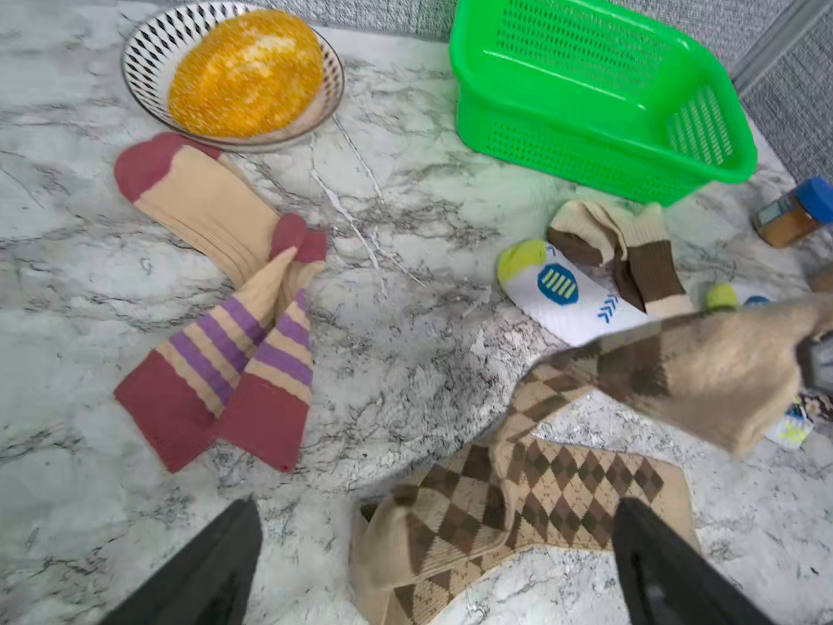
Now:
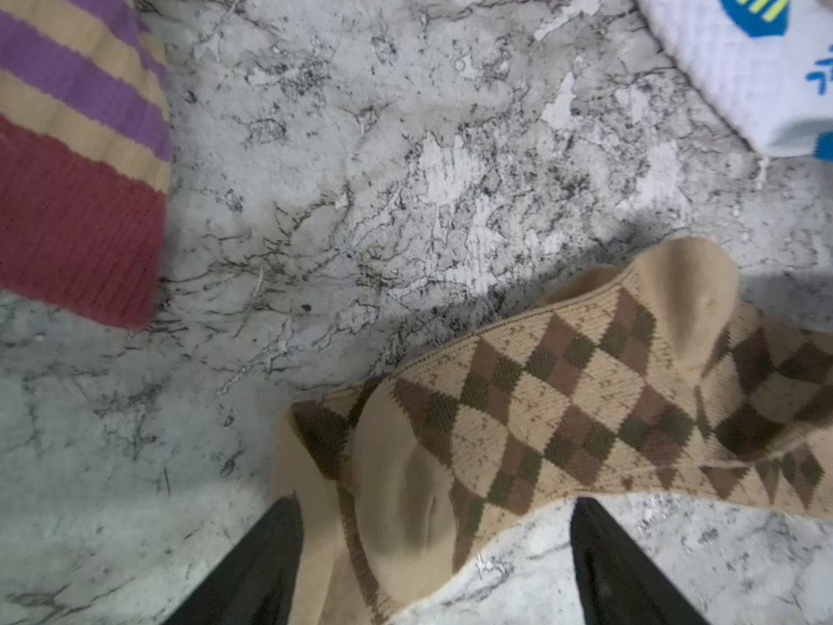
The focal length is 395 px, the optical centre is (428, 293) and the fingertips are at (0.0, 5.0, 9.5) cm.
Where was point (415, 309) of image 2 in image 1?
[418, 451]
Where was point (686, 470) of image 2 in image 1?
[579, 533]
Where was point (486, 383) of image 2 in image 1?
[437, 480]
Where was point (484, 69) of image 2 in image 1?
[440, 333]
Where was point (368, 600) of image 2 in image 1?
[407, 613]
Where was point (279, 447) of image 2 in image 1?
[353, 532]
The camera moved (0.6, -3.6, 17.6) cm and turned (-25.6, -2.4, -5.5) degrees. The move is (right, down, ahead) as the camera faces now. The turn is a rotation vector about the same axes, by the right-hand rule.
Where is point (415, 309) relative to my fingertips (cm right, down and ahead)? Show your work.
Same point in image 1: (418, 451)
Lens distortion: small, but non-square pixels can throw off triangulation
Depth by eye ≈ 16.0 cm
Right of the camera = (x − centre x) × depth / focal length = (415 − 428) × 16.0 / 395 = -0.5 cm
Down from the camera = (y − centre y) × depth / focal length = (309 − 293) × 16.0 / 395 = 0.6 cm
From the fingertips = (right, down, depth) − fingertips = (-0.5, 0.6, 16.0) − (0.0, 5.0, 9.5) = (-0.5, -4.4, 6.5) cm
Would the fingertips close on that exact spot? no
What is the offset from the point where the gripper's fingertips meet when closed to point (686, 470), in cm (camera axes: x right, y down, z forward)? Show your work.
Same point in image 1: (579, 533)
Lens distortion: small
Corrected for the turn = (579, 533) rotated by (25.6, 2.4, 5.5) degrees = (562, 346)
Shift in x = 562 − 686 = -124 px
Pixels from centre = 562 − 428 = 134 px
Depth = (focal length × move right − pixels from centre × move ahead) / shift = (395 × 0.6 − 134 × 17.6) / (-124) = (237 − 2358.4) / (-124) = -2121.4 / (-124) = 17.1 cm
Right of the camera ≈ 11.1 cm
Down from the camera ≈ 7.2 cm
From the fingertips = (right, down, depth) − fingertips = (11.1, 7.2, 17.1) − (0.0, 5.0, 9.5) = (11.1, 2.2, 7.6) cm
Would the fingertips close on that exact spot? no
